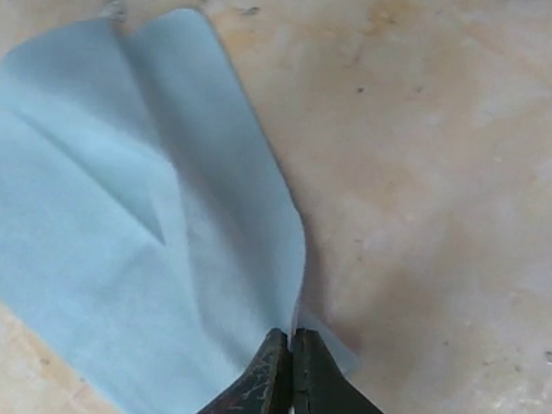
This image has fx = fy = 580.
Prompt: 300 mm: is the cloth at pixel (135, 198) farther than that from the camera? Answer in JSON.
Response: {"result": false}

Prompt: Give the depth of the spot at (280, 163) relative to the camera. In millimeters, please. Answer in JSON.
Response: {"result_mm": 171}

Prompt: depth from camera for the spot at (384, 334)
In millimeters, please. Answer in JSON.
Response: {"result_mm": 158}

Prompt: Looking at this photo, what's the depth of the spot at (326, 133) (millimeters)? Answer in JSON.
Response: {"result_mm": 169}

